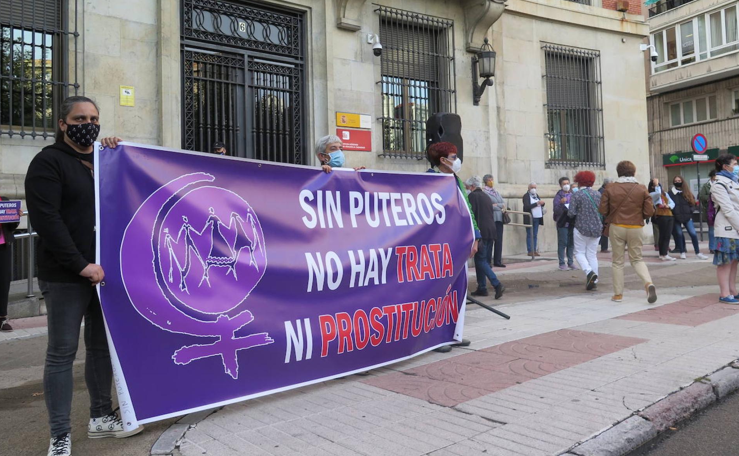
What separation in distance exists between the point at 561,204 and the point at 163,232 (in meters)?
10.2

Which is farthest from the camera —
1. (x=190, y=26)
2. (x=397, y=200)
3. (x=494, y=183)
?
(x=494, y=183)

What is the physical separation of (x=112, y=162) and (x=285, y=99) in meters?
8.42

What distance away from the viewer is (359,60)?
472 inches

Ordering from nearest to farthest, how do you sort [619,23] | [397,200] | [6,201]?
[397,200], [6,201], [619,23]

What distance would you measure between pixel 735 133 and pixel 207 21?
26639mm

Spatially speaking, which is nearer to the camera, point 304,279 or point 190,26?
point 304,279

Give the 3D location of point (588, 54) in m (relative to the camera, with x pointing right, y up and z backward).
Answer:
(6.03, 4.79, -16.13)

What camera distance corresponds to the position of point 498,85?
14.2 metres

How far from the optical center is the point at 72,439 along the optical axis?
336 centimetres

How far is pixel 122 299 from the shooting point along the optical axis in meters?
3.17

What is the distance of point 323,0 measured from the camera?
37.9 feet

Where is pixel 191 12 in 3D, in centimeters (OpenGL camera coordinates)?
(-312, 379, -1025)

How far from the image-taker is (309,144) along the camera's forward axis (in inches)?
447

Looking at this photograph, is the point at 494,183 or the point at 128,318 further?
the point at 494,183

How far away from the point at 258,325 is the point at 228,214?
734 millimetres

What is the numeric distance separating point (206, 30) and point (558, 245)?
7762mm

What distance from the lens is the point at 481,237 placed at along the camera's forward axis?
8.62 m

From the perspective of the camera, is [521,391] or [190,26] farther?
[190,26]

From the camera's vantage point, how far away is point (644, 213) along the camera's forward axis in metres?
7.63

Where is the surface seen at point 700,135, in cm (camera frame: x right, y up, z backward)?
(1093, 306, -1936)

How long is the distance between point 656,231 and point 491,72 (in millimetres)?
5767

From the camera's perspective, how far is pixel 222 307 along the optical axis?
354cm
